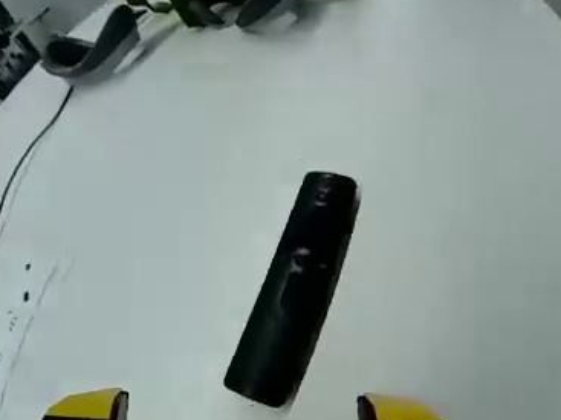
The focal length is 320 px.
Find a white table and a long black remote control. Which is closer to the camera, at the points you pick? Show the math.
White table: pixel (474, 148), depth ~ 21.8 cm
Long black remote control: pixel (294, 287), depth ~ 19.5 cm
Depths: 19.5 < 21.8
Closer: long black remote control
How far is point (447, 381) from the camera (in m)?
0.152
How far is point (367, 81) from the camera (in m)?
0.288
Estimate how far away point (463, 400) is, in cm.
14.1
